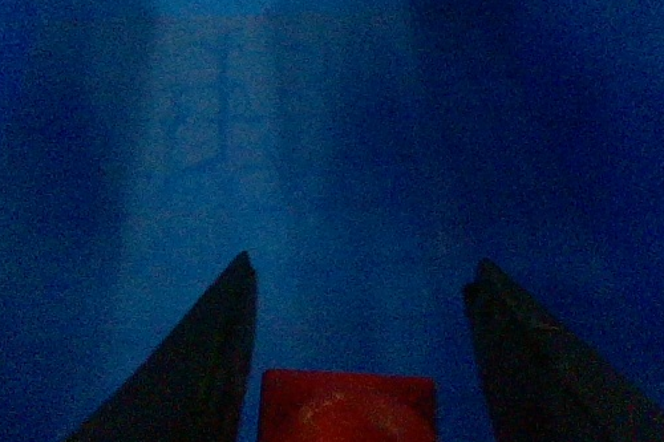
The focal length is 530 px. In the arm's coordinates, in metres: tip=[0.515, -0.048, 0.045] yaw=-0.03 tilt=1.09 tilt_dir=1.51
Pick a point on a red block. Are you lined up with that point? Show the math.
Red block: pixel (345, 413)
Spot straight below the gripper: (313, 383)
Gap right in the image ≈ -0.005 m (as if seen from straight overhead; perspective puts the point's pixel right of the landing spot)
Gap up in the image ≈ -0.026 m
Image right, in the arm's axes = (cos(yaw), sin(yaw)) = (cos(-0.03), sin(-0.03)) = (1.000, -0.030)
Image up, in the arm's axes = (-sin(yaw), cos(yaw)) = (0.030, 1.000)
Move = gap right × image right + gap up × image up = -0.005 × (1.000, -0.030) + (-0.026) × (0.030, 1.000) = (-0.006, -0.026) m
New position = tip + move = (0.515, -0.048) + (-0.006, -0.026) = (0.509, -0.074) m
Distance to move = √((-0.006)² + (-0.026)²) = 0.027 m
Lined up (within 0.02 m)? 0.027 ≥ 0.02, so no
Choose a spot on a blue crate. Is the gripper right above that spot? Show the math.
Blue crate: pixel (275, 19)
Spot straight below the gripper: (313, 383)
Gap right in the image ≈ -0.029 m
Gap up in the image ≈ 0.230 m
Image right, in the arm's axes = (cos(yaw), sin(yaw)) = (cos(-0.03), sin(-0.03)) = (1.000, -0.030)
Image up, in the arm's axes = (-sin(yaw), cos(yaw)) = (0.030, 1.000)
Move = gap right × image right + gap up × image up = -0.029 × (1.000, -0.030) + 0.230 × (0.030, 1.000) = (-0.022, 0.231) m
New position = tip + move = (0.515, -0.048) + (-0.022, 0.231) = (0.493, 0.183) m
Distance to move = √((-0.022)² + 0.231²) = 0.232 m
Lined up (within 0.02 m)? 0.232 ≥ 0.02, so no
